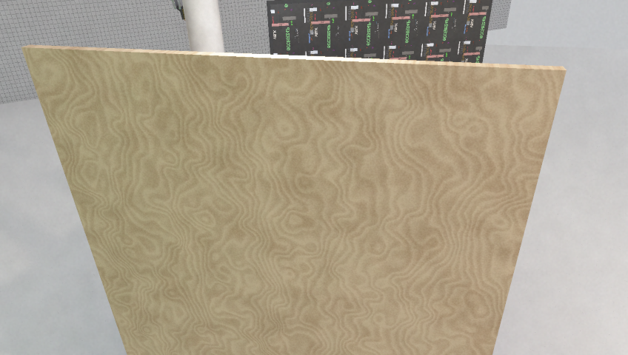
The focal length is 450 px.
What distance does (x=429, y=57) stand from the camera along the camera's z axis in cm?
127.7

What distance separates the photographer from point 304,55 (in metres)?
1.217

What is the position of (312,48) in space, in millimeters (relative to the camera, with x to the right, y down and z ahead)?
(-5, -351, 1211)

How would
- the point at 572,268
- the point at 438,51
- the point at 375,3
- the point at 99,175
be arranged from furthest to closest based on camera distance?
the point at 572,268 → the point at 438,51 → the point at 375,3 → the point at 99,175

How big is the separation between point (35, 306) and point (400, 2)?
175.8 centimetres

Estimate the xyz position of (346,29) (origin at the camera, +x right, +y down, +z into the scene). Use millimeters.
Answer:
(87, -398, 1202)

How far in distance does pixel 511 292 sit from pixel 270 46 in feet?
4.416

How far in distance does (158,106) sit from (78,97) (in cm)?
17.0

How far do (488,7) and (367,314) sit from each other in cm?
89.5

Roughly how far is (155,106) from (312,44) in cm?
53.3

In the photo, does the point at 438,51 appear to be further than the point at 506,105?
Yes

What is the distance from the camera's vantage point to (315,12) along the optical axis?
45.92 inches

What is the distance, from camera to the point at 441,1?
3.956 ft

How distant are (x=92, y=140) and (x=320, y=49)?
62.5cm

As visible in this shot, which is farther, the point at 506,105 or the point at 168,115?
the point at 168,115

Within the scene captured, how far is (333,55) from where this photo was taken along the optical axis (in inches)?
48.45

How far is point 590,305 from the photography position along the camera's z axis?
67.36 inches

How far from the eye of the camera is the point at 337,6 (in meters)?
1.168

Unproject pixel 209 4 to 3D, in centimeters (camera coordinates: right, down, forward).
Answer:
(-23.5, -39.2, 100.8)

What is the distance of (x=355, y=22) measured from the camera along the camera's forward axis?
1196 millimetres

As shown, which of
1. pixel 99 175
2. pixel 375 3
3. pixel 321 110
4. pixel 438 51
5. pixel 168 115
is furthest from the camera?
pixel 438 51

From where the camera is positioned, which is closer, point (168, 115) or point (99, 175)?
point (168, 115)

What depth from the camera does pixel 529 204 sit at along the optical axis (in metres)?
0.737
